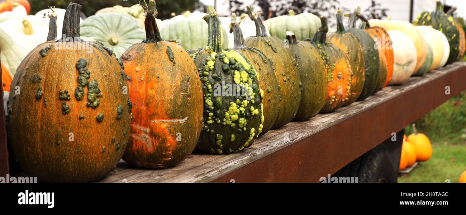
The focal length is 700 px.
[INFO] d(the small orange pumpkin on ground at column 421, row 145, the warty orange pumpkin at column 333, row 70): 7.8 feet.
[INFO] deeper object, the warty orange pumpkin at column 333, row 70 vs point column 100, row 164: The warty orange pumpkin at column 333, row 70.
[INFO] camera range to the orange pumpkin at column 381, row 48: 10.1 feet.
